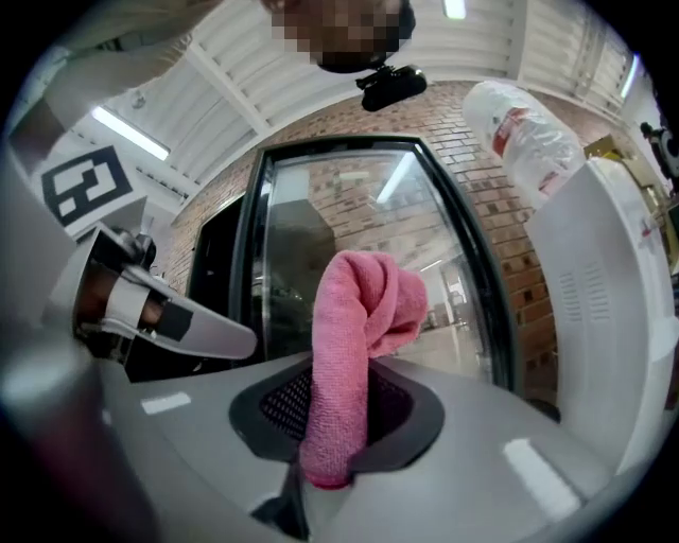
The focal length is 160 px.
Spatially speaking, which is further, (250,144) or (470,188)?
(250,144)

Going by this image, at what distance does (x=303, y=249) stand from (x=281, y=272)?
0.04 m

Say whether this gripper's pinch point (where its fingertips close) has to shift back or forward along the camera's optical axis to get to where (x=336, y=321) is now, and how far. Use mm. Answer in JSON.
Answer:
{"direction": "back", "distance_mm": 21}

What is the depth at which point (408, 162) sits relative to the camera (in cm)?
26.9

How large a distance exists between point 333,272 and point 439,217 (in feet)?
0.76

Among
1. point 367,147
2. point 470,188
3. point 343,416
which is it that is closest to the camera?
point 343,416

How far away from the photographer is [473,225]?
0.657 feet

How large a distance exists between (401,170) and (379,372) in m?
0.33

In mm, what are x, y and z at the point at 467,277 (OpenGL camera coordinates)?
(188, -6, -200)

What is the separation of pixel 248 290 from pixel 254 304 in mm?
20

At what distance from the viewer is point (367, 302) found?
9.7 cm

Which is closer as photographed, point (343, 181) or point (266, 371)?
point (266, 371)

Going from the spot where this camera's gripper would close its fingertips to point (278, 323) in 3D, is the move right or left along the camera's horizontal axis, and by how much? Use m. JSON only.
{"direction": "left", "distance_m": 0.072}

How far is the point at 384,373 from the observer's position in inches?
2.76

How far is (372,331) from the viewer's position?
0.09 m

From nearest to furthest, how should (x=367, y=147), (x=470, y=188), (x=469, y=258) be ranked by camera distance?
1. (x=469, y=258)
2. (x=367, y=147)
3. (x=470, y=188)

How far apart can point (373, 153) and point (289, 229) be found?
0.24 metres

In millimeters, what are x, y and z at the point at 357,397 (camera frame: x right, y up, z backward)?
(8, -62, -68)

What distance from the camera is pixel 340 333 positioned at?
0.269ft

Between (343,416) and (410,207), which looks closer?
(343,416)

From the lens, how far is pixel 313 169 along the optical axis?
281 millimetres

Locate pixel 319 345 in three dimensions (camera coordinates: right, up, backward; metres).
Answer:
(-0.011, -0.039, -0.082)

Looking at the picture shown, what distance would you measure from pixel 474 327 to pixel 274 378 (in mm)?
255

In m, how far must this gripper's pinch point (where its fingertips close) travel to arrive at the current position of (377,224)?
0.18

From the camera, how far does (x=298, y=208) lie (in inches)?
9.58

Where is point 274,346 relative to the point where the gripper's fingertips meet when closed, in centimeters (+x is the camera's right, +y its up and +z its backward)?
(-7.6, -3.9, -7.6)

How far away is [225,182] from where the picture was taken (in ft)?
3.73
